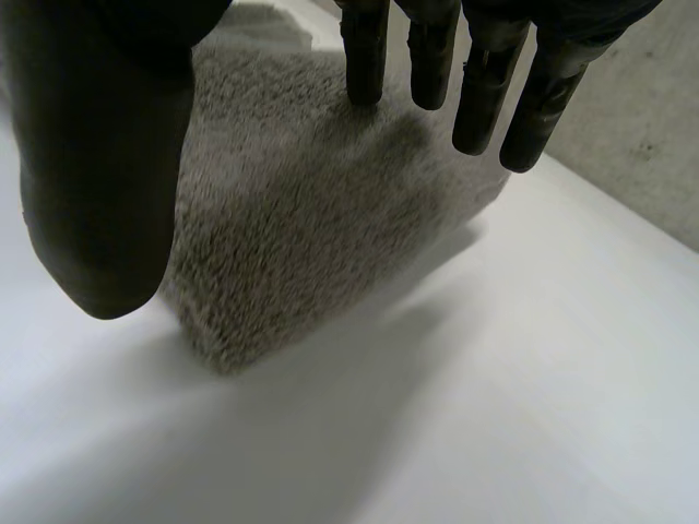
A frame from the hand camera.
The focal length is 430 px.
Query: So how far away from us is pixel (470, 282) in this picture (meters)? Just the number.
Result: 0.233
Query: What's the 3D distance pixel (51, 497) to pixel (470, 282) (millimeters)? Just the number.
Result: 196
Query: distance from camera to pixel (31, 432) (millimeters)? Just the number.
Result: 105
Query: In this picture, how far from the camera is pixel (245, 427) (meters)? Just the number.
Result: 0.127
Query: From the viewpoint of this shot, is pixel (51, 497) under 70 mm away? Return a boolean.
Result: False
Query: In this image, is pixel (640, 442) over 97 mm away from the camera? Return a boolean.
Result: True
